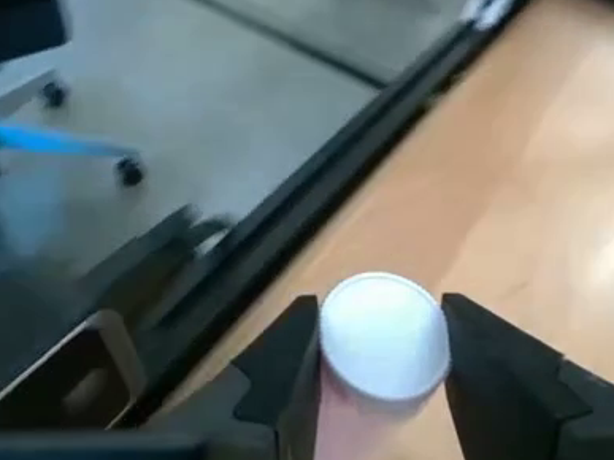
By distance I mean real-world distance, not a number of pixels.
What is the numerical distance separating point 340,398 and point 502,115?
21.7 cm

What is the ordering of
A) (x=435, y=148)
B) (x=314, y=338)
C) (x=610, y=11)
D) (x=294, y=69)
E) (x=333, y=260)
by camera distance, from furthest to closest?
(x=294, y=69) → (x=610, y=11) → (x=435, y=148) → (x=333, y=260) → (x=314, y=338)

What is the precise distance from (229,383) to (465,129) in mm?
220

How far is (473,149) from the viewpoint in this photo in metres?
0.246

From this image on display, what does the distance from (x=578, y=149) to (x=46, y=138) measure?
1.276m

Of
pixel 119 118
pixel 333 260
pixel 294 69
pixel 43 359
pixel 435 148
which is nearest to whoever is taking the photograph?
pixel 43 359

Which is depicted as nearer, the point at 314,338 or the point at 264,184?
the point at 314,338

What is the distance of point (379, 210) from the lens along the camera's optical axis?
21.6 centimetres

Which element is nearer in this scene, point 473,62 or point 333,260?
point 333,260

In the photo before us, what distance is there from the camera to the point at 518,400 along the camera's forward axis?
7.1 cm

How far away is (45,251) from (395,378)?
4.286 ft

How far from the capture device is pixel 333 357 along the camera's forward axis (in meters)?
0.092

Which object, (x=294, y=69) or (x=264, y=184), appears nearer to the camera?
(x=264, y=184)

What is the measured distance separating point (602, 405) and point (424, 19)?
88.54 inches

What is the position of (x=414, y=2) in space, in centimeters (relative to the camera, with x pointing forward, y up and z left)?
(215.5, 97.4, -46.5)

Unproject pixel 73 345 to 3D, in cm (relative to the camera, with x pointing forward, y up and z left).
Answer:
(11.5, -2.5, 5.1)

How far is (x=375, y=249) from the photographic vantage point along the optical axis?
7.99 inches

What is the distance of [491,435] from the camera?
0.264 ft

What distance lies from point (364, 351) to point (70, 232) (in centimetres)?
131.3

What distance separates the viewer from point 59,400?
0.118 metres

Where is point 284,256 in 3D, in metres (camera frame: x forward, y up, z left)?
(0.200, -0.010, 0.008)

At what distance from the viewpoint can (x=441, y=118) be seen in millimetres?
259

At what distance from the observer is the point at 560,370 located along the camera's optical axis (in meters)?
0.069
